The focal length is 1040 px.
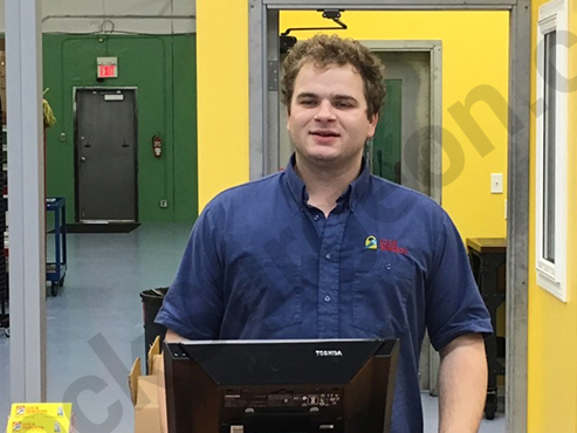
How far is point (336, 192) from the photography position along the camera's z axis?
8.25ft

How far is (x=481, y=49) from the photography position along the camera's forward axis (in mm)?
6644

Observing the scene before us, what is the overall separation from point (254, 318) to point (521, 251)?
114 inches

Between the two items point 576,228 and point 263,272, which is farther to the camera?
point 576,228

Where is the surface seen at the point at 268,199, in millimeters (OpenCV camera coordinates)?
(-48, -41, 2529)

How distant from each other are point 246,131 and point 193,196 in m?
11.9

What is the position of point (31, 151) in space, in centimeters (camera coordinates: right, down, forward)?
(-72, -18, 295)

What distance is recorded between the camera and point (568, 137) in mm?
4461

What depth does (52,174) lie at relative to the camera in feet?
55.6

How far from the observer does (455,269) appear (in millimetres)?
2579

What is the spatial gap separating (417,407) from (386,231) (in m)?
0.44

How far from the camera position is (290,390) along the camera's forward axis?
183 centimetres

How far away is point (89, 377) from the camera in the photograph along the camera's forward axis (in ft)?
24.7

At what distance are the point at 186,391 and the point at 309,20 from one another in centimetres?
489

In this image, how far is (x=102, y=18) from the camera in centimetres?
1666

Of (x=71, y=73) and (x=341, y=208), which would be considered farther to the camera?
(x=71, y=73)

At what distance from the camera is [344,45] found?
2400 millimetres

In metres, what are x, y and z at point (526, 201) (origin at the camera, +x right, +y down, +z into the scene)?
(1.17, -0.07, 5.04)

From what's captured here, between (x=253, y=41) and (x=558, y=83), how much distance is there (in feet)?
4.68

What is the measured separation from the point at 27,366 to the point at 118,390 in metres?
4.68

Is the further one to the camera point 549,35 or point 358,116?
point 549,35

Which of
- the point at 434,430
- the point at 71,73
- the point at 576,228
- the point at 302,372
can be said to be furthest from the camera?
the point at 71,73

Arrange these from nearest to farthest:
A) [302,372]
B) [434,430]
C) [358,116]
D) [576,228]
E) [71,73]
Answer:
1. [302,372]
2. [358,116]
3. [576,228]
4. [434,430]
5. [71,73]
